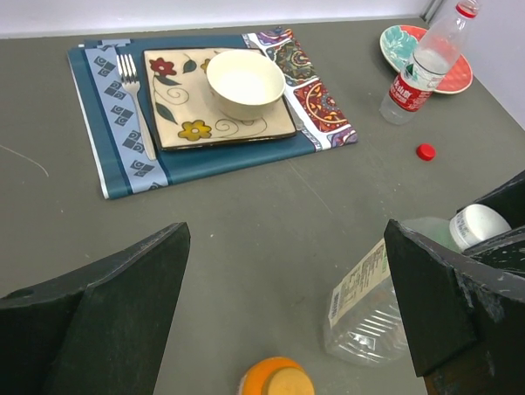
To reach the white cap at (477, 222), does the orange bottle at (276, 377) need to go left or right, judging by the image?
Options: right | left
right
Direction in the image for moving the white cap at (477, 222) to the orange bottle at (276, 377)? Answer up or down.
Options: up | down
down
